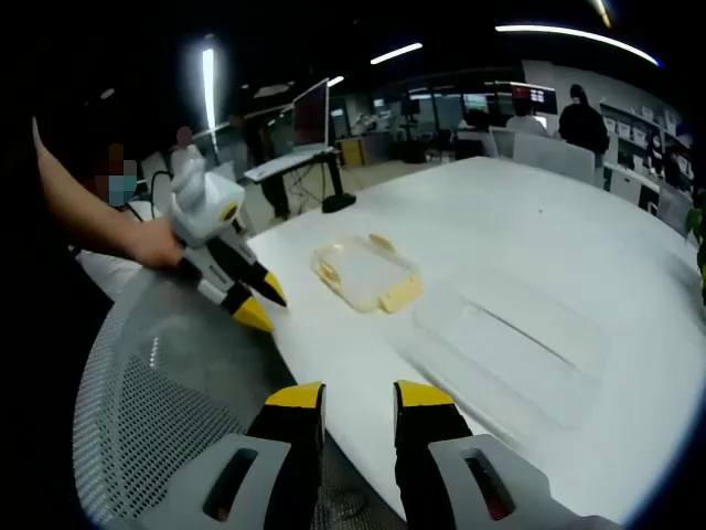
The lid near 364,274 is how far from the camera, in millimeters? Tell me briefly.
The distance between the lens and the lid near 364,274 is 347 millimeters.

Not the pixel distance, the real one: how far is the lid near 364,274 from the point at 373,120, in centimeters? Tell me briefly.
Going straight from the lid near 364,274 to the point at 373,120 covers 531.8 centimeters.

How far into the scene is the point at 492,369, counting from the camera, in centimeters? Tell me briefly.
The point at 492,369 appears at a camera distance of 18.4 centimeters.

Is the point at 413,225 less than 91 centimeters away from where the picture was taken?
Yes

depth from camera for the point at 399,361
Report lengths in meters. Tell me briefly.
From where the picture was taken, the point at 399,361 is about 0.220 meters away.

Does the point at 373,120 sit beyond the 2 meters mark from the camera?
Yes

